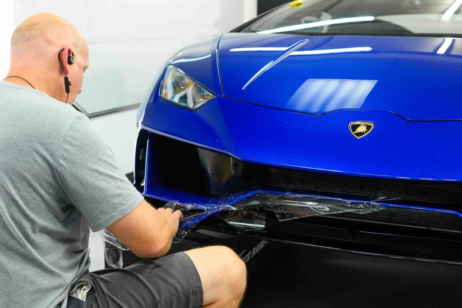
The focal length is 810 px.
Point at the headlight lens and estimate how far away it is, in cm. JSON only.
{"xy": [183, 90], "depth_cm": 302.7}
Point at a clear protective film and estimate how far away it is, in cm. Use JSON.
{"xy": [253, 212], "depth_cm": 284.6}
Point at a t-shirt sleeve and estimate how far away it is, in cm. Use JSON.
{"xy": [94, 176], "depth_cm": 213.7}
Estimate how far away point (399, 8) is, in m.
3.637
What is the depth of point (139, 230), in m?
2.243
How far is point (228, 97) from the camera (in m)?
2.902
